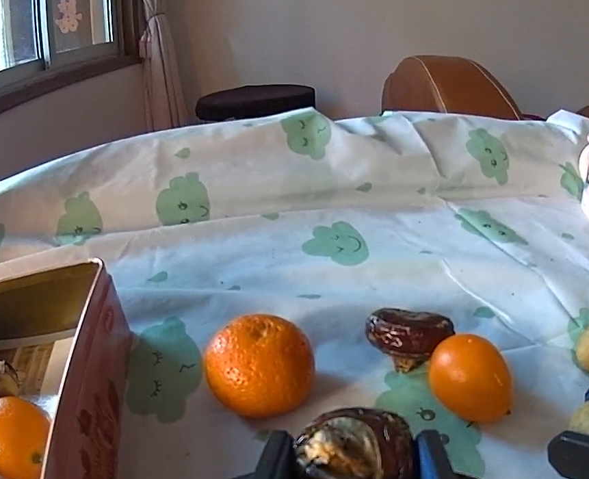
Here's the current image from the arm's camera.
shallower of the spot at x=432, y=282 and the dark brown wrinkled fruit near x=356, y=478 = The dark brown wrinkled fruit near x=356, y=478.
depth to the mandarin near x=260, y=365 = 6.0 inches.
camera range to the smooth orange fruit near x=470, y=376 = 5.8 inches.
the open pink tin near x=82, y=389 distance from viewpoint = 5.4 inches.
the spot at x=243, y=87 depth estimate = 88.6 inches.
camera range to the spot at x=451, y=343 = 6.3 inches.
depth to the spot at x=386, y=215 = 13.0 inches.
